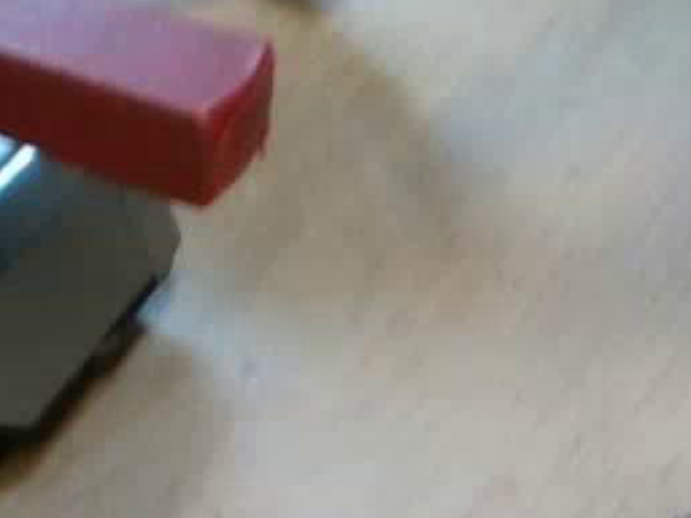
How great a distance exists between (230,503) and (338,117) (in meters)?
0.15

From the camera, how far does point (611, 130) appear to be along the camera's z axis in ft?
1.52

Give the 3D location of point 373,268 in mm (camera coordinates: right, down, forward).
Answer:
(7, 2, 419)

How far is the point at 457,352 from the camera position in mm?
394

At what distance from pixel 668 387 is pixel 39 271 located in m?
0.15

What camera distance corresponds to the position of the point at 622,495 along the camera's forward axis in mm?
358

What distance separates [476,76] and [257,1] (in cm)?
7.9

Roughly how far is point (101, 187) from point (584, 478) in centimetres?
12.6

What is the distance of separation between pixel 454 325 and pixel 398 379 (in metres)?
0.02

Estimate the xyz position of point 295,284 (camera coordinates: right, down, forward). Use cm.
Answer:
(-1.3, 0.6, 41.5)

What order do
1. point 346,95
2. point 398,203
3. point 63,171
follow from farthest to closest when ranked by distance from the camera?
point 346,95, point 398,203, point 63,171

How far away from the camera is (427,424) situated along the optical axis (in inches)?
14.80

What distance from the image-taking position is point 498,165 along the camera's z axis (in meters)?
0.45

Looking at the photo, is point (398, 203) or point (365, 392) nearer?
point (365, 392)

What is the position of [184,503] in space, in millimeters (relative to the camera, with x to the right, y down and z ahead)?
(-36, 54, 358)

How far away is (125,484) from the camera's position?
36.3 centimetres

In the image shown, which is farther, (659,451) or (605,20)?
(605,20)

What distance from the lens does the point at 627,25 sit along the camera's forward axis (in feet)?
1.65

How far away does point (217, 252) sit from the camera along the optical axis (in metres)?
0.42

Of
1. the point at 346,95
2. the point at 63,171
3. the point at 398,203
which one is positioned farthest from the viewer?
the point at 346,95

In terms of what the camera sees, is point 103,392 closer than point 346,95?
Yes

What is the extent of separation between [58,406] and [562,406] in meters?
0.12

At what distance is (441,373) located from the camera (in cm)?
38.9
